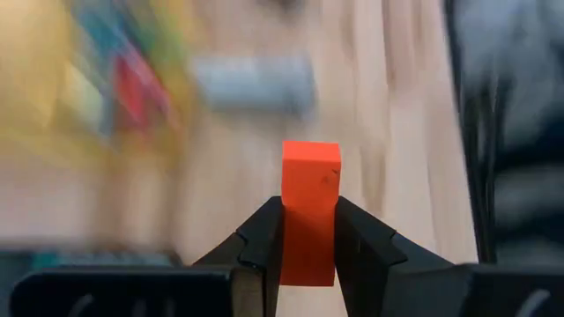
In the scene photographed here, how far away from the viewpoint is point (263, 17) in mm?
334

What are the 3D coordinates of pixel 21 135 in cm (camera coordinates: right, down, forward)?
(-23.8, -2.3, 25.7)

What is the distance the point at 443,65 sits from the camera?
0.36m

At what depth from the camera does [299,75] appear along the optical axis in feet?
0.89

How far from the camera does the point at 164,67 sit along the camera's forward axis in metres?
0.29

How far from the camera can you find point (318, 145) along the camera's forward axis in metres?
0.10

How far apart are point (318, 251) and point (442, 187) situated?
0.28 meters

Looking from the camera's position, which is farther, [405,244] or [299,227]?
[299,227]

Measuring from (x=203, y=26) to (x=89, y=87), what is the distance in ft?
0.44

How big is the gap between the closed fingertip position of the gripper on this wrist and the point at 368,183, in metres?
0.21

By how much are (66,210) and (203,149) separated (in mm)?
129

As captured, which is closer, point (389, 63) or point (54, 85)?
point (54, 85)

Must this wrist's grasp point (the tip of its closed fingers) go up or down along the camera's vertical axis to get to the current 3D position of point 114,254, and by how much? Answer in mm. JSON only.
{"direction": "down", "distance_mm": 58}

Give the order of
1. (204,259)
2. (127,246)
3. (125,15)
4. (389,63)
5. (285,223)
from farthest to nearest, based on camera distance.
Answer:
(389,63) → (125,15) → (127,246) → (285,223) → (204,259)

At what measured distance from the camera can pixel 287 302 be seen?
0.866 ft

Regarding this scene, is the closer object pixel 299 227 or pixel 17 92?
pixel 299 227

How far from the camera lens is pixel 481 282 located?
0.119 ft

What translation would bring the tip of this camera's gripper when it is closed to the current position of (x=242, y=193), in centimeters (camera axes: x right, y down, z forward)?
(-5.0, 1.3, 17.1)

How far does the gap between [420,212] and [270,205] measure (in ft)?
0.88

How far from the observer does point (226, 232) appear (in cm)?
26.9

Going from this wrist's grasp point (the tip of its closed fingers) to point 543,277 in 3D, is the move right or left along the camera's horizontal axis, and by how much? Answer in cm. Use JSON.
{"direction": "right", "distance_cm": 2.2}

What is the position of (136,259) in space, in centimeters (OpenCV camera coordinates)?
(-12.1, 8.1, 23.2)

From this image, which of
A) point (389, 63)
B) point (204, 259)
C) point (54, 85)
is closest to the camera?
point (204, 259)

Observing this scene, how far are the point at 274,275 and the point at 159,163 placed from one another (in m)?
0.23

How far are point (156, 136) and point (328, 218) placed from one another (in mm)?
233

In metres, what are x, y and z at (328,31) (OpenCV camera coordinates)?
(0.054, -0.158, 0.346)

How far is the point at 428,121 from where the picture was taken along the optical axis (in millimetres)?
341
